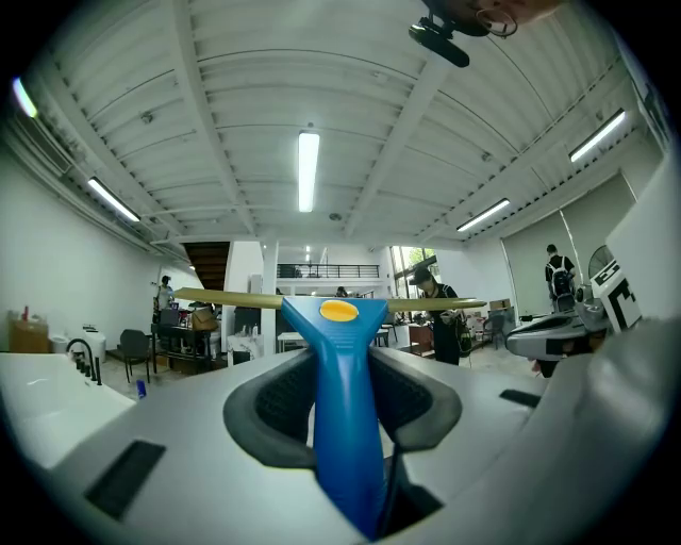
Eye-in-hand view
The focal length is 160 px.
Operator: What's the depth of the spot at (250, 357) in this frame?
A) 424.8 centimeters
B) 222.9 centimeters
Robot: B) 222.9 centimeters
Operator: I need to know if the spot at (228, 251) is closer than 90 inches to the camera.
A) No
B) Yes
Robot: A) No
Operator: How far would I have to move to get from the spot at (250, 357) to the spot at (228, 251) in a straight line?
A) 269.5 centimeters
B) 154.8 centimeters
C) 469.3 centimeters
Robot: A) 269.5 centimeters
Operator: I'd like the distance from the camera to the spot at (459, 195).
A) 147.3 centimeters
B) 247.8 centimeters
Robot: B) 247.8 centimeters
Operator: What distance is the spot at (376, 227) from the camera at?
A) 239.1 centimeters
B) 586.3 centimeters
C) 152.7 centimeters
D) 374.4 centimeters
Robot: D) 374.4 centimeters
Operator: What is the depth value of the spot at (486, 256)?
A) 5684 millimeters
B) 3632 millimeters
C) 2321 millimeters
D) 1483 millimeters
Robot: B) 3632 millimeters
